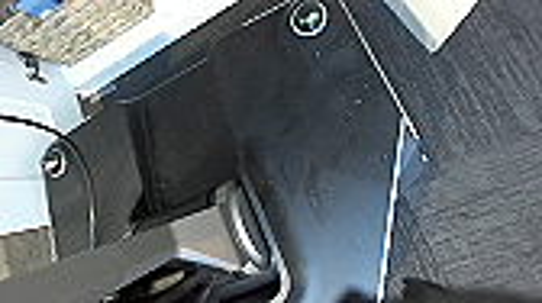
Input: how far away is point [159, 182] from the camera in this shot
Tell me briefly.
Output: Relative to the camera, point [159, 182] sits at a depth of 508 millimeters.
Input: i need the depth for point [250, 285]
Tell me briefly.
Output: Point [250, 285] lies at roughly 434 millimeters from the camera.
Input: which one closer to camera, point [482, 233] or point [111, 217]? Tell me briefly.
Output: Out of point [482, 233] and point [111, 217], closest to the camera is point [111, 217].
